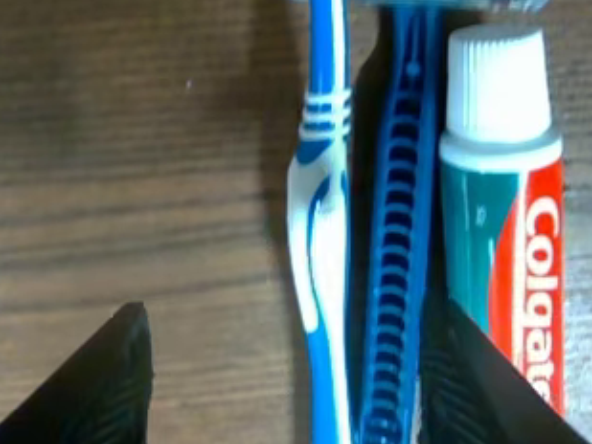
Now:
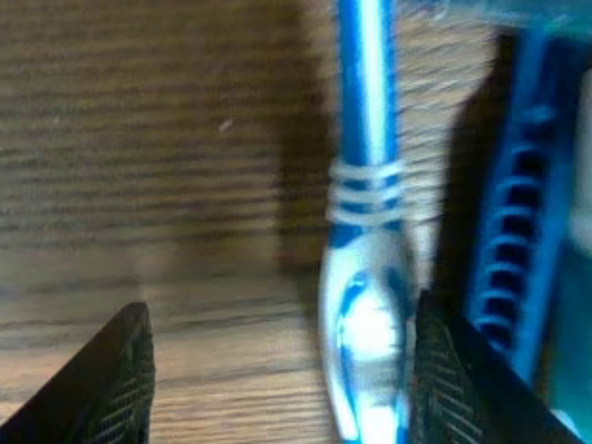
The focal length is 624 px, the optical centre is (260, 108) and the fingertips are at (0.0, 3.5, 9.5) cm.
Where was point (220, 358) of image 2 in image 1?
[193, 273]
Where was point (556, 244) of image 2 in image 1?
[430, 163]
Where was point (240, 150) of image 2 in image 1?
[201, 103]
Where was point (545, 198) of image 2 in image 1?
[420, 132]
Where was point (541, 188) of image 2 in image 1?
[417, 124]
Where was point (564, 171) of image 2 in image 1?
[432, 109]
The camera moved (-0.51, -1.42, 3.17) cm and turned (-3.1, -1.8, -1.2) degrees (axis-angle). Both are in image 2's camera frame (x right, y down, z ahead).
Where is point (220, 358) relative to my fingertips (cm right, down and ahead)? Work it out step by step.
In image 1: (193, 273)
Lens distortion: small
Without the rotation = (193, 273) rotated by (3.1, 1.8, 1.2) degrees = (210, 236)
Disparity in y = 236 − 358 = -122 px
Pixels from centre = 236 − 108 = 128 px
Depth = (focal length × move down − pixels from centre × move ahead) / disparity = (624 × (-1.42) − 128 × 3.17) / (-122) = (-886.08 − 405.76) / (-122) = -1291.84 / (-122) = 10.6 cm
Right of the camera = (x − centre x) × depth / focal length = (220 − 260) × 10.6 / 624 = -0.7 cm
Down from the camera = (y − centre y) × depth / focal length = (358 − 108) × 10.6 / 624 = 4.2 cm
Offset = (right, down, depth) − fingertips = (-0.7, 4.2, 10.6) − (0.0, 3.5, 9.5) = (-0.7, 0.7, 1.1) cm
Is that point where the fingertips would close? maybe
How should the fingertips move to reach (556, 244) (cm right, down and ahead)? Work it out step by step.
In image 1: (430, 163)
Lens distortion: small
Without the rotation = (430, 163) rotated by (3.1, 1.8, 1.2) degrees = (450, 133)
Disparity in y = 133 − 244 = -111 px
Pixels from centre = 133 − 108 = 25 px
Depth = (focal length × move down − pixels from centre × move ahead) / disparity = (624 × (-1.42) − 25 × 3.17) / (-111) = (-886.08 − 79.25) / (-111) = -965.33 / (-111) = 8.7 cm
Right of the camera = (x − centre x) × depth / focal length = (556 − 260) × 8.7 / 624 = 4.1 cm
Down from the camera = (y − centre y) × depth / focal length = (244 − 108) × 8.7 / 624 = 1.9 cm
Offset = (right, down, depth) − fingertips = (4.1, 1.9, 8.7) − (0.0, 3.5, 9.5) = (4.1, -1.6, -0.8) cm
Is that point where the fingertips would close? maybe
